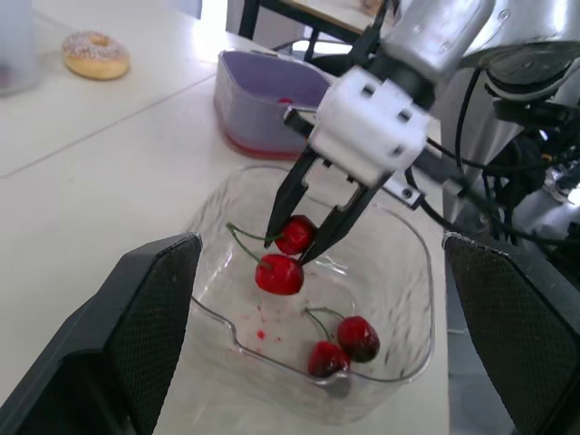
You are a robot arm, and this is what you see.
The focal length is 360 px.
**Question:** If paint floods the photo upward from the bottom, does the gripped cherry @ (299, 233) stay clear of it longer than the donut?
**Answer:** no

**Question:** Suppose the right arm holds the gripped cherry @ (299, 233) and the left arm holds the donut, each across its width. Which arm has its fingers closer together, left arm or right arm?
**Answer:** right arm

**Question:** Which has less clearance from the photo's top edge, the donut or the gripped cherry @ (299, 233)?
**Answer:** the donut

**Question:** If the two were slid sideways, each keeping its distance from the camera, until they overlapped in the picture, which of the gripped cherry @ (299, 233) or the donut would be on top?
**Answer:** the gripped cherry

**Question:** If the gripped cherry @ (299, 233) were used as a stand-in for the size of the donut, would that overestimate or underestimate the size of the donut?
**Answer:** underestimate

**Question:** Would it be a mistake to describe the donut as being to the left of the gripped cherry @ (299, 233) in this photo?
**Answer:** no

